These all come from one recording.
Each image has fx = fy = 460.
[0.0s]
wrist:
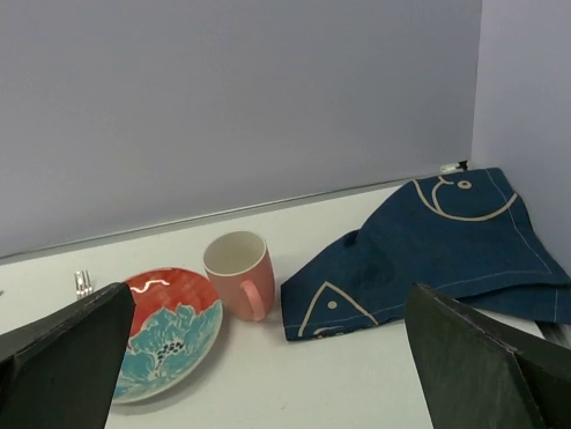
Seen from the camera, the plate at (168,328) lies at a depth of 0.599 m.
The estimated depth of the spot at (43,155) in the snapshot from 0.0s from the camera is 0.708 m.
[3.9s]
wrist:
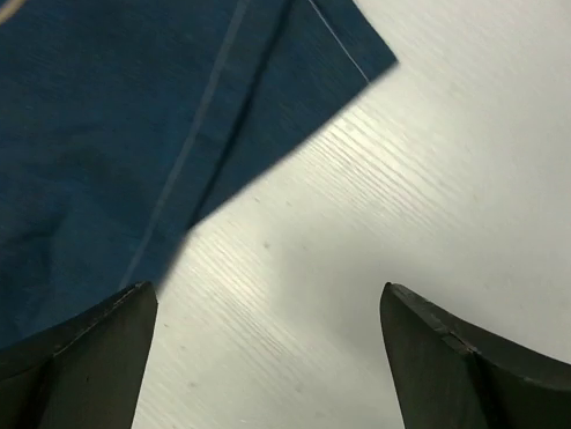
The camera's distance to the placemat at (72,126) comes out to 0.262 m.
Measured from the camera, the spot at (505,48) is 0.226 m away.
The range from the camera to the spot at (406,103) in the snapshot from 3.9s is 0.233 m.
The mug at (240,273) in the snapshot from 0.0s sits 0.519 m from the camera.
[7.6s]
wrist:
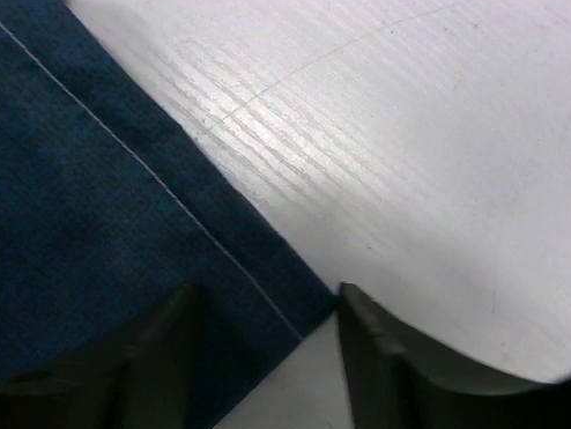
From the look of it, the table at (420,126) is 0.149 m from the camera.
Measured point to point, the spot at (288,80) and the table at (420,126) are 0.045 m apart.
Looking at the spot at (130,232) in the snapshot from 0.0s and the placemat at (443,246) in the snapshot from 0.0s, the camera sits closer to the placemat at (443,246) in the snapshot from 0.0s.
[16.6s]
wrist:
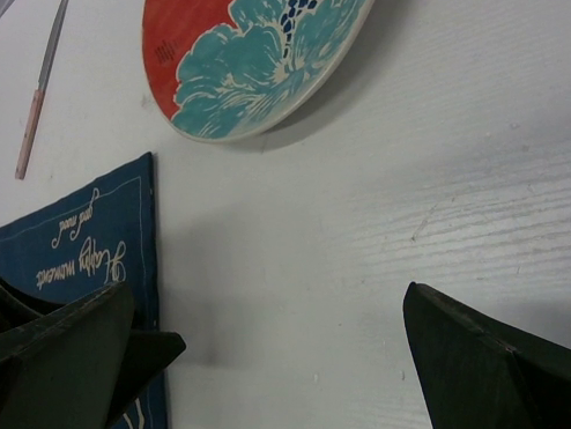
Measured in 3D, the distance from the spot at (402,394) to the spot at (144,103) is 0.310 m.
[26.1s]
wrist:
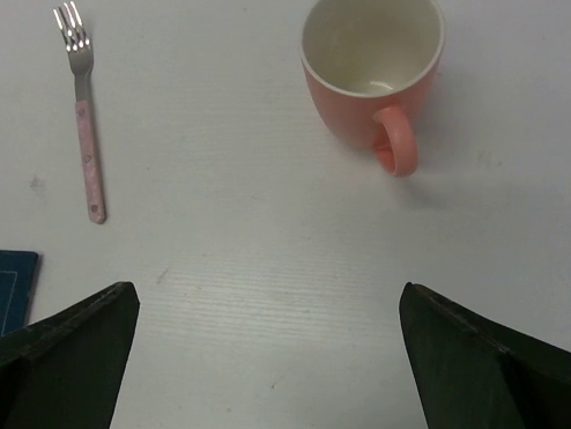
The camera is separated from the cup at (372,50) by 0.306 m.
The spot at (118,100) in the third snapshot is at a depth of 0.140 m.
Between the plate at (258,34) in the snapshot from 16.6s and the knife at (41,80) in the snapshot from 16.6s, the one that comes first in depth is the plate.
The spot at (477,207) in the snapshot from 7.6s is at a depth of 0.149 m.
